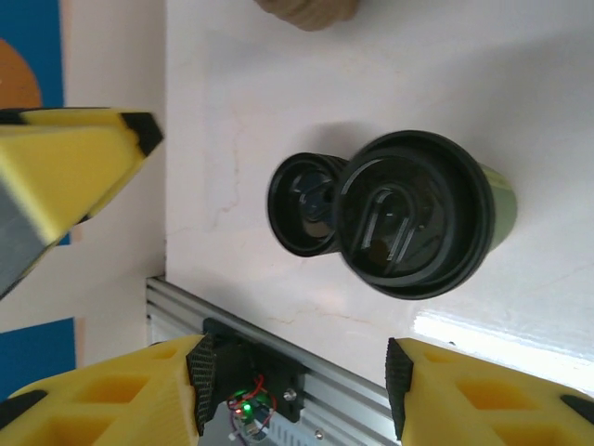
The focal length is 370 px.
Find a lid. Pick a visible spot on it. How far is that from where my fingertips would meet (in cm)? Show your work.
Where the fingertips would meet: pixel (300, 353), depth ~ 9.4 cm
Lid: pixel (409, 214), depth ~ 17.8 cm
Forward = object depth - fingertip depth = 17.8 - 9.4 = 8.4 cm
Right of the fingertips ~ 5.5 cm
Down from the fingertips ~ -3.8 cm
Distance = sqrt(forward**2 + right**2 + down**2) = sqrt(8.4**2 + 5.5**2 + (-3.8)**2) = 10.7 cm
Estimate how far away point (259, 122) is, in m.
0.435
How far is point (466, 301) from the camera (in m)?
0.278
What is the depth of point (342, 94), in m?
0.348
